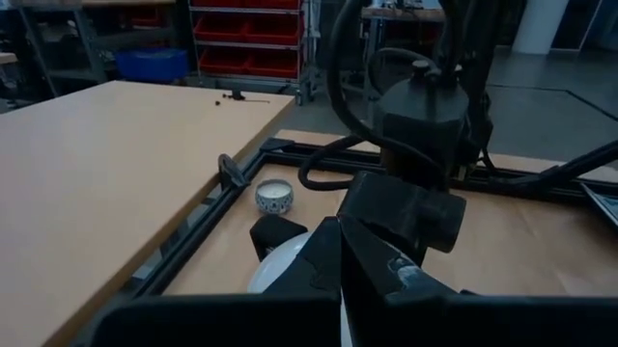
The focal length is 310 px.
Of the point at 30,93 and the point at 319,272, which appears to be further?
the point at 30,93

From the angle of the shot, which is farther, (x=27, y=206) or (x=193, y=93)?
(x=193, y=93)

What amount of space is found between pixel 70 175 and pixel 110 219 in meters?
0.197

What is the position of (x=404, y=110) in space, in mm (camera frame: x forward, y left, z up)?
(202, -60, 43)

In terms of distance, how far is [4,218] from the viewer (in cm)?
42.9

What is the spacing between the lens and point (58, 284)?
1.082 ft

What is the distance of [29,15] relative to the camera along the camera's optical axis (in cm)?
253.8

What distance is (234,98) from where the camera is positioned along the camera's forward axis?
3.436 feet

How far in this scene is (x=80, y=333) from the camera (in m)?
0.308

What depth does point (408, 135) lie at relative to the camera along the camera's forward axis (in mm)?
200

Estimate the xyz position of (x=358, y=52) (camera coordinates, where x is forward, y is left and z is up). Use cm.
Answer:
(302.6, -46.0, 120.2)

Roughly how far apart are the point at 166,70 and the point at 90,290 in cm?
287.7

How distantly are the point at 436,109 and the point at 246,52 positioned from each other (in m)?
3.374

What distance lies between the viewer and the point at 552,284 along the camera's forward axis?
0.403 metres

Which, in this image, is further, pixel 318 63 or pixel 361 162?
pixel 318 63

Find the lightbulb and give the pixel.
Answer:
(280, 265)

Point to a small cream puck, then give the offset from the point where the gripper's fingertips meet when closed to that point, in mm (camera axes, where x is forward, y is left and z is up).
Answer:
[273, 197], offset (407, 72, -16)

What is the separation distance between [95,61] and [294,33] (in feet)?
5.874

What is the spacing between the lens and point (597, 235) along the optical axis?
0.495 metres
